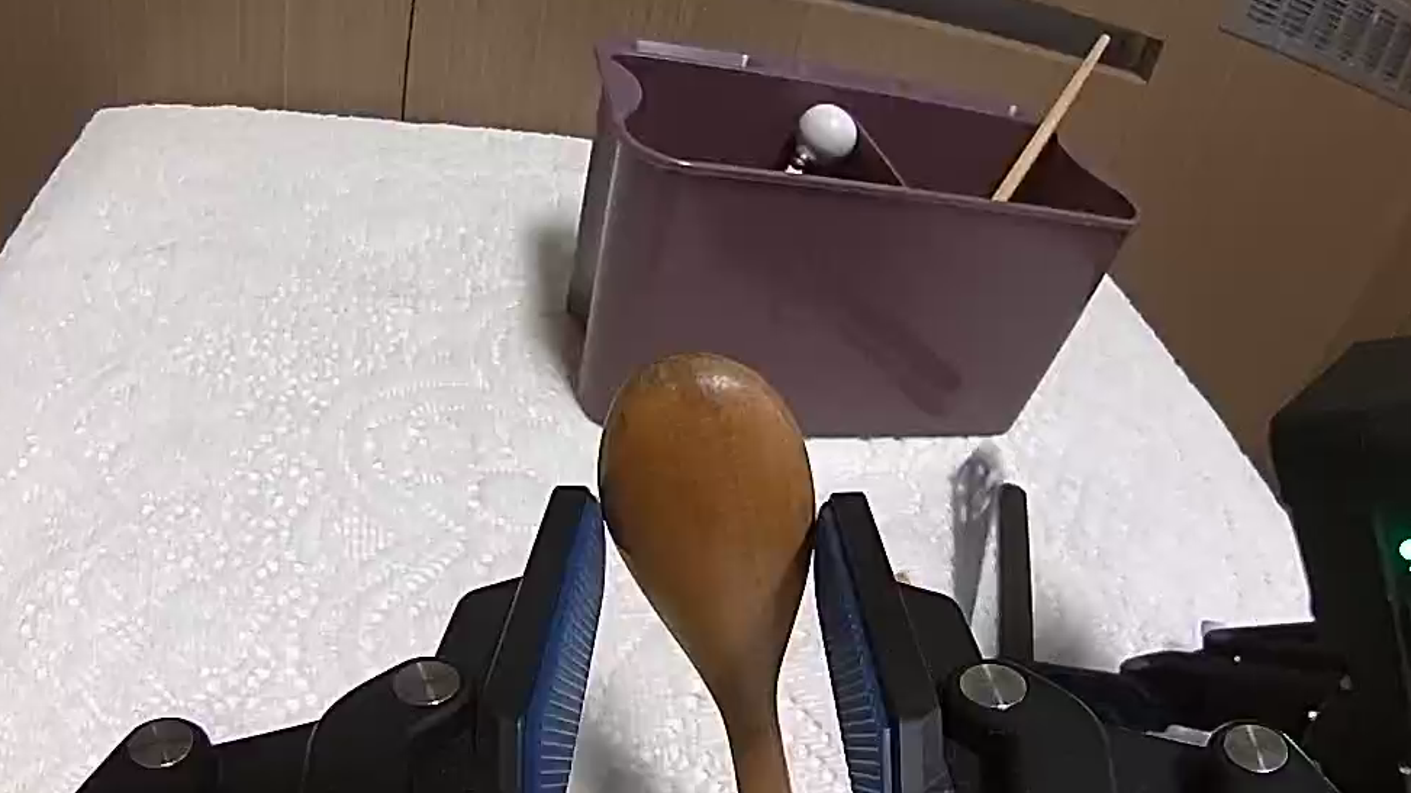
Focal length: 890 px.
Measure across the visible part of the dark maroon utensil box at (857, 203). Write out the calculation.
Physical size ~ 13.2 cm
Edge pixels: (829, 435), (873, 79)
Size in pixels = sqrt((873 - 829)**2 + (435 - 79)**2) = 359 px
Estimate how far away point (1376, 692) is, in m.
0.10
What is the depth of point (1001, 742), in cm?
7.0
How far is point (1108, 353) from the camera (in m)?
0.42
